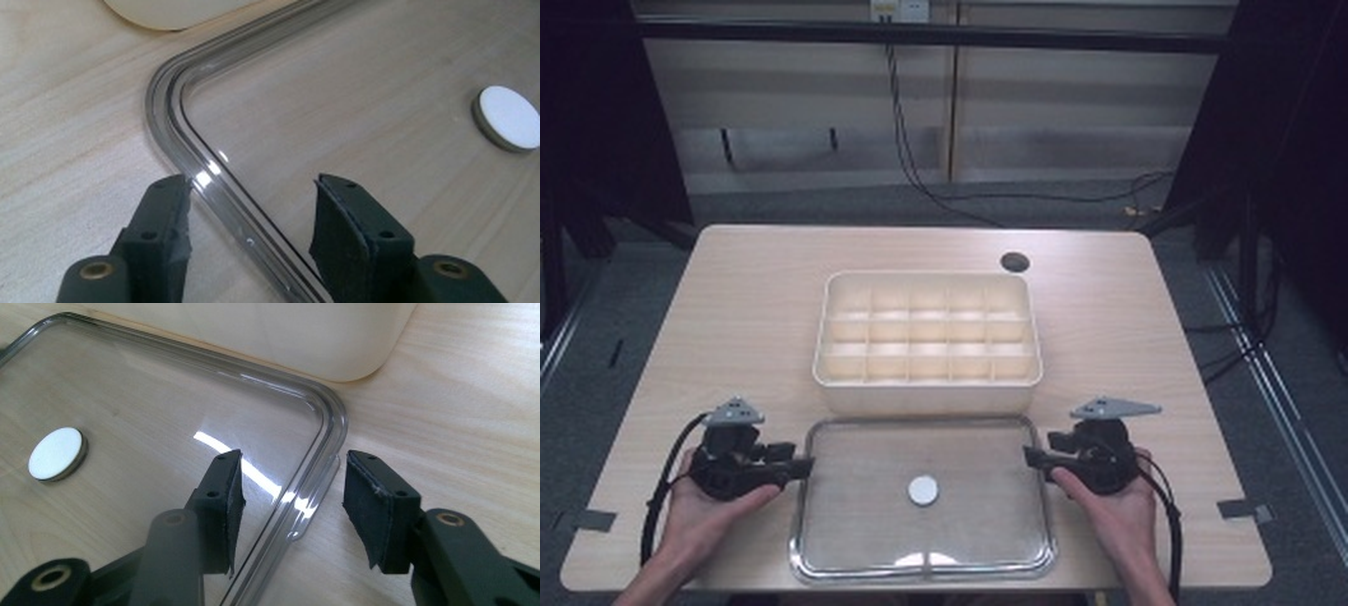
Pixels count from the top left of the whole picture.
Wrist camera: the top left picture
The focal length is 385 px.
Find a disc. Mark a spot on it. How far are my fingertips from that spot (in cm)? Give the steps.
Where the fingertips would meet: at (248, 207), depth: about 11.4 cm
Disc: at (509, 118), depth: about 18.1 cm
Ahead = object depth - fingertip depth = 18.1 - 11.4 = 6.7 cm
Right of the fingertips: about 13.0 cm
Down from the fingertips: about -3.7 cm
Straight-line distance = sqrt(ahead^2 + right^2 + down^2) = sqrt(6.7^2 + 13.0^2 + (-3.7)^2) = 15.1 cm
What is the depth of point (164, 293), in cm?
7.3
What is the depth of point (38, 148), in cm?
12.1
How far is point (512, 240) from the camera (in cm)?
15.7
